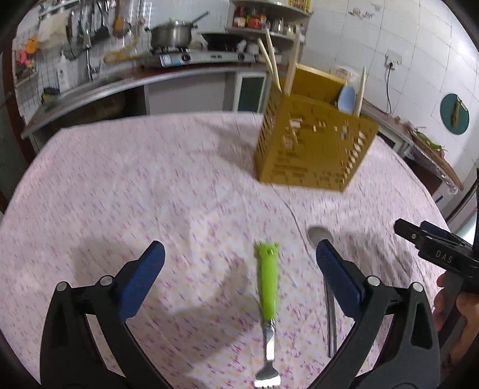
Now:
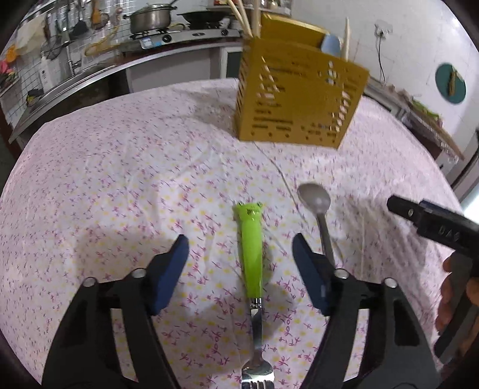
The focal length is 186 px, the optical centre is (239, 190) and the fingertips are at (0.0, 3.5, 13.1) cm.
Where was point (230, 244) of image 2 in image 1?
[251, 276]
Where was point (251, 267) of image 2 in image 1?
[268, 295]
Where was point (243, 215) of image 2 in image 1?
[263, 253]
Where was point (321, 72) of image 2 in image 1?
[337, 128]
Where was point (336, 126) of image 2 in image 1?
[345, 173]
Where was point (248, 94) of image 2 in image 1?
[272, 144]
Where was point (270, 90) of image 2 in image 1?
[291, 142]
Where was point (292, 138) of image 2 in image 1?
[305, 183]
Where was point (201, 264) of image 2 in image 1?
[226, 291]
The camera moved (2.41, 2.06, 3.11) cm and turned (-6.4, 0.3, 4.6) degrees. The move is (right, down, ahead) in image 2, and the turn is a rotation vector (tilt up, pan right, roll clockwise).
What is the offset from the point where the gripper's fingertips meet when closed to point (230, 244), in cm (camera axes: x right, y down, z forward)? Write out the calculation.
In image 1: (251, 276)
Lens distortion: too large to triangulate
Depth: about 14.5 cm
Right of the camera = (x - centre x) * depth / focal length = (230 - 239) * 14.5 / 186 = -0.7 cm
Down from the camera = (y - centre y) * depth / focal length = (244 - 190) * 14.5 / 186 = 4.2 cm
From the fingertips = (right, down, depth) - fingertips = (-0.7, 4.2, 14.5) - (0.0, 3.5, 13.1) = (-0.7, 0.7, 1.4) cm
Between the fingers? maybe
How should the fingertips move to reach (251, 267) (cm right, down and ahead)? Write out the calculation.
In image 1: (268, 295)
Lens distortion: too large to triangulate
Depth: about 12.8 cm
Right of the camera: about 0.9 cm
Down from the camera: about 5.7 cm
From the fingertips = (right, down, depth) - fingertips = (0.9, 5.7, 12.8) - (0.0, 3.5, 13.1) = (0.9, 2.2, -0.3) cm
Between the fingers? no
